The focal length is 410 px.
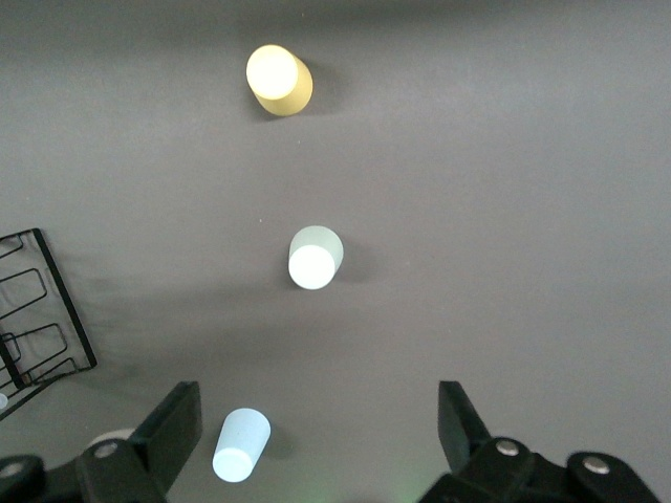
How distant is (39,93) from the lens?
21.16 inches

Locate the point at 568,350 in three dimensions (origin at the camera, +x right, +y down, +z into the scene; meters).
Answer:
(0.346, 0.147, 0.605)

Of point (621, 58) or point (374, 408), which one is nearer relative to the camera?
point (621, 58)

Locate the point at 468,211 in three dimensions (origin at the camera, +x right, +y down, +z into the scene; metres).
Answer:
(0.179, -0.058, 0.560)

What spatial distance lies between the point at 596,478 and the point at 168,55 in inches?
23.61

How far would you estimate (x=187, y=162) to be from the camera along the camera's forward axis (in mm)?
554

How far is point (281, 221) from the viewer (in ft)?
1.870

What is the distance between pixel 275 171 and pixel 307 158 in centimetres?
4.8

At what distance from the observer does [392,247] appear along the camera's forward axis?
0.575m

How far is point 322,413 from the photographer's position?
2.099 feet

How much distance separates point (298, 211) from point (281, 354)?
22.1cm

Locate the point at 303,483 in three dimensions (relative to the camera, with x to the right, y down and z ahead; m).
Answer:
(-0.058, 0.384, 0.671)

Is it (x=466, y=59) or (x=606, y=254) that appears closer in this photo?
(x=466, y=59)

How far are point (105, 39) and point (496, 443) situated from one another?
63.0 cm

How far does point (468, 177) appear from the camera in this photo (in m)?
0.550

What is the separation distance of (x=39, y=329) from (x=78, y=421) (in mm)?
165

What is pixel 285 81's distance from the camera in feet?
1.462

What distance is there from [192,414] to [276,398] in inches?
20.54

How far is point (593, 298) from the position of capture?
585 mm

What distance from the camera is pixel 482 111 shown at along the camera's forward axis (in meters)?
0.530
